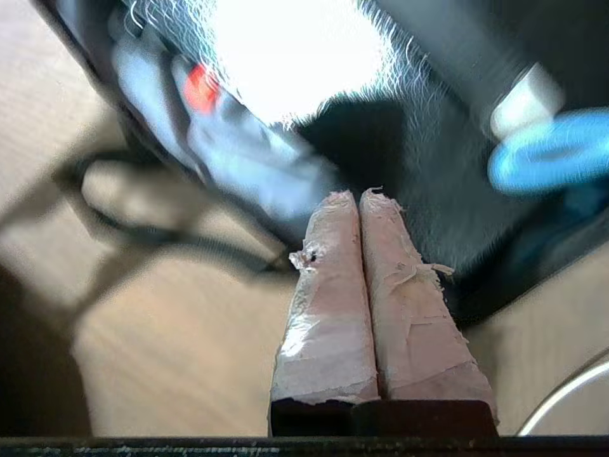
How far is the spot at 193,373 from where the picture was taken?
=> About 41.7 centimeters from the camera.
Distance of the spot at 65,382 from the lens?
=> It's 42.7 centimeters away.
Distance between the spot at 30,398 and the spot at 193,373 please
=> Roughly 17.8 centimeters.
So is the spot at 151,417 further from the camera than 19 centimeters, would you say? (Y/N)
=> Y
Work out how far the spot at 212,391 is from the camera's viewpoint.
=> Maybe 42.3 centimeters.
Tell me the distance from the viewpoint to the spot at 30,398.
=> 43.5 centimeters.
